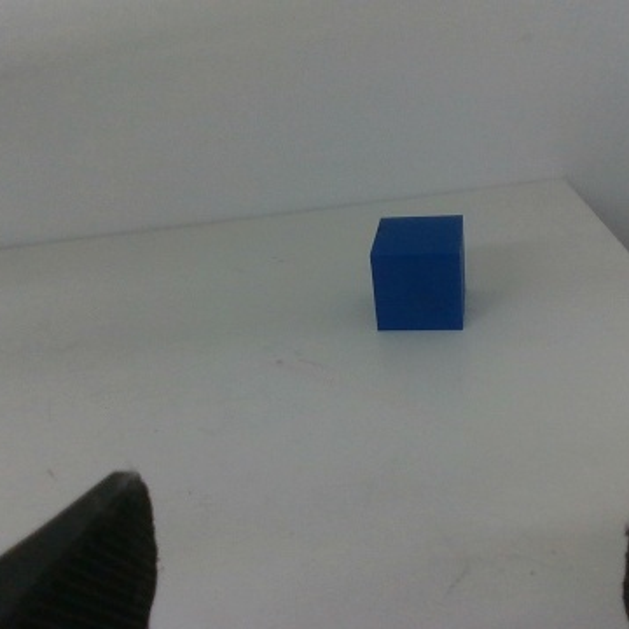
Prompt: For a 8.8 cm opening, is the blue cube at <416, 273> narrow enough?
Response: yep

